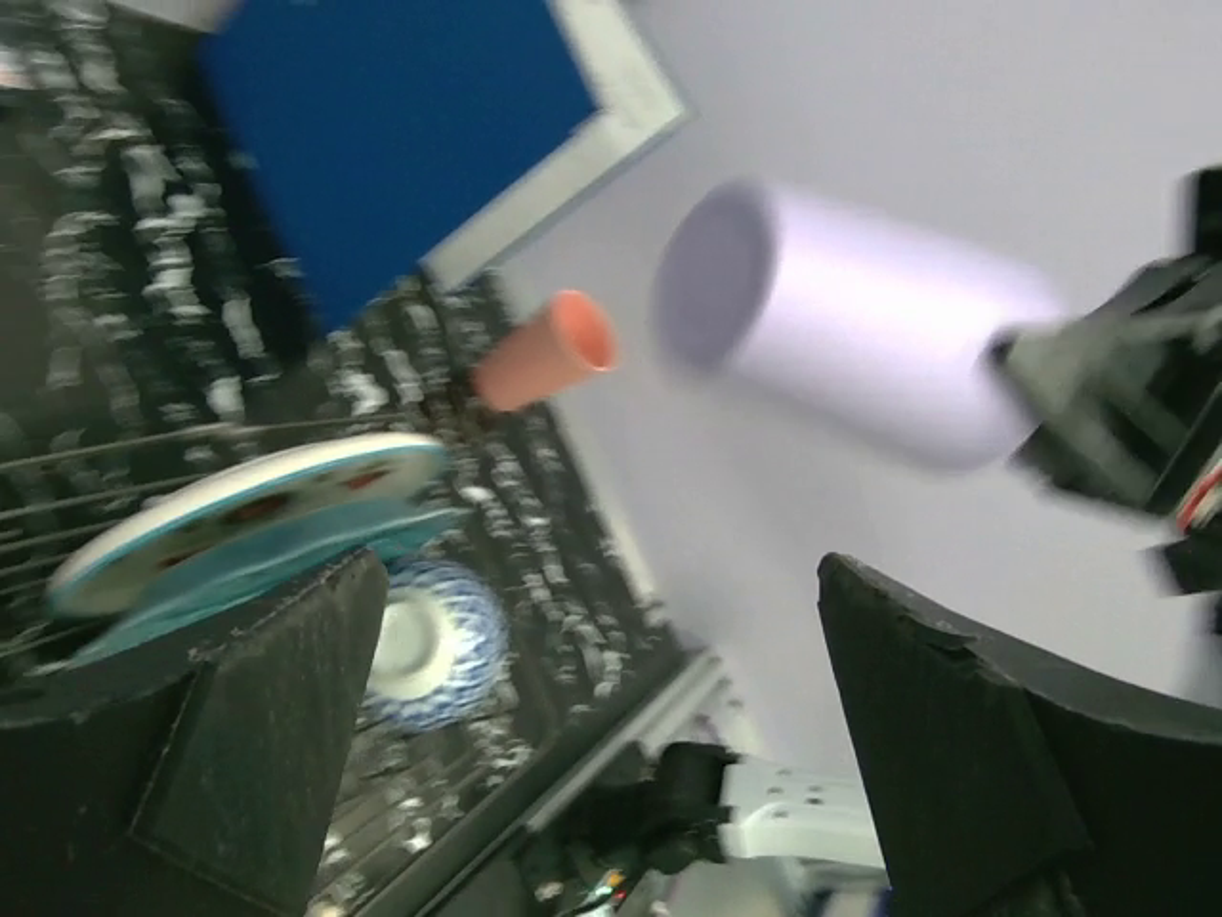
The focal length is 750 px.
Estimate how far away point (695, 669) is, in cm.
88.2
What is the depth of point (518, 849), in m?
0.585
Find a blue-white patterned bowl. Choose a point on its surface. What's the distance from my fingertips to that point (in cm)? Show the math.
Where the fingertips would meet: at (604, 562), depth: about 14.9 cm
Blue-white patterned bowl: at (443, 648), depth: about 46.0 cm
Forward = object depth - fingertip depth = 46.0 - 14.9 = 31.1 cm
Right of the fingertips: about -10.3 cm
Down from the fingertips: about 9.4 cm
Distance = sqrt(forward^2 + right^2 + down^2) = sqrt(31.1^2 + (-10.3)^2 + 9.4^2) = 34.1 cm
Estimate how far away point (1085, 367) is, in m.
0.253
